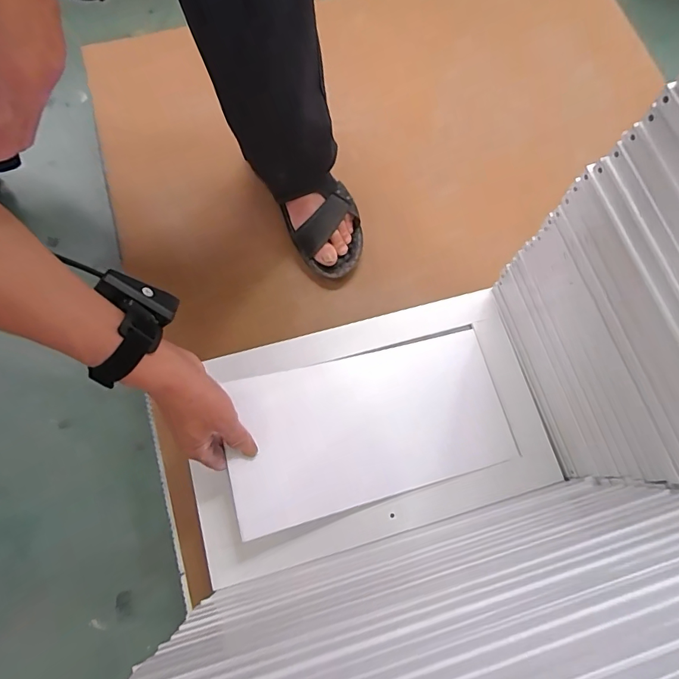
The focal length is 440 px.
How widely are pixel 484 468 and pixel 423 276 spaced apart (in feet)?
1.18

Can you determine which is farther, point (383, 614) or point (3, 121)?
point (383, 614)

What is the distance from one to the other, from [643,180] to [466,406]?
1.060ft

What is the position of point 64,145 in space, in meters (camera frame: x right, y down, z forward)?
(-0.546, -0.386, 0.871)

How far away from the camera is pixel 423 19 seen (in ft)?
2.77

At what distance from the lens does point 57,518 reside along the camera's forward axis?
2.300 ft

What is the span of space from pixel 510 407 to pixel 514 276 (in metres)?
0.16

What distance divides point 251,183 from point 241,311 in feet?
0.69

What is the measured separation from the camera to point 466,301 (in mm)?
593

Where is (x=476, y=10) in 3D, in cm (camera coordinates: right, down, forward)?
(25.9, -62.3, 82.9)

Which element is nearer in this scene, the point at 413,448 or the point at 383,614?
the point at 383,614

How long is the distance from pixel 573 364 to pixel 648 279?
0.505 feet

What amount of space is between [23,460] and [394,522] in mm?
608

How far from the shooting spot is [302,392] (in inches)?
22.59

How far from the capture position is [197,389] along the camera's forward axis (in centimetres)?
40.5

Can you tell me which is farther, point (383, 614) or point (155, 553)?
point (155, 553)

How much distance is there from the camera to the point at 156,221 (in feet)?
2.31

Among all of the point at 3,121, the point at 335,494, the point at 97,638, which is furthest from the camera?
the point at 97,638

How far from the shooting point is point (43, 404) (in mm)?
747

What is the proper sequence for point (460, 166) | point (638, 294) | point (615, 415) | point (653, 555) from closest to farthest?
point (653, 555), point (638, 294), point (615, 415), point (460, 166)

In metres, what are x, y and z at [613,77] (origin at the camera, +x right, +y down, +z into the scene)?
(0.470, -0.450, 0.752)

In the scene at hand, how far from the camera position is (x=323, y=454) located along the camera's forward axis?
1.812 ft

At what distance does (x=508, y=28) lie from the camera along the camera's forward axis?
81.5 centimetres
